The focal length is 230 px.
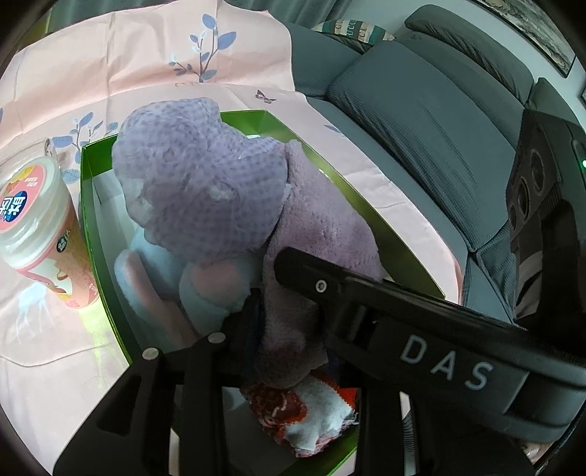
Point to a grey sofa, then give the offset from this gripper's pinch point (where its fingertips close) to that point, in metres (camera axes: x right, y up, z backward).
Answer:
(432,110), offset (0.380, 0.388, -0.320)

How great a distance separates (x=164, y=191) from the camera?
76 mm

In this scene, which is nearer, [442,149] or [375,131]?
[442,149]

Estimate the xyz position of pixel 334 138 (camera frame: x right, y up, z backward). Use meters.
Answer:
(0.086, 0.211, -0.432)

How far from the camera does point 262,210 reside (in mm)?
103

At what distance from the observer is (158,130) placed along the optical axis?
7.8cm

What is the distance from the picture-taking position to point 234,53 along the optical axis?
364 millimetres

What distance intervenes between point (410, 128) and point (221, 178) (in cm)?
57.9

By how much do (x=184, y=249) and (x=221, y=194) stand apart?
0.03 m

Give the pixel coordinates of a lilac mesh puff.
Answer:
[198,179]

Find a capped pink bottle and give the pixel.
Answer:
[40,227]

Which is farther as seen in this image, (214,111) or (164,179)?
(214,111)

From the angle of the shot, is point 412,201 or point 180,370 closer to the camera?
point 180,370

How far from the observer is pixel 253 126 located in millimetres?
230

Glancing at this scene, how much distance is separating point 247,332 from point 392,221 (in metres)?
0.32

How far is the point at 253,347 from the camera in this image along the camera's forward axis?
0.263ft

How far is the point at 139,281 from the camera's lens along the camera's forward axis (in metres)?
0.08

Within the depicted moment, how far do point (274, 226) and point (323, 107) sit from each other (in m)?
0.59

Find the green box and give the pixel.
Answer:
(86, 190)

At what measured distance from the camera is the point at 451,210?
47.5cm

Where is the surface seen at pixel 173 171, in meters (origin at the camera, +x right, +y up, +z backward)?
(-0.048, 0.028, -0.078)
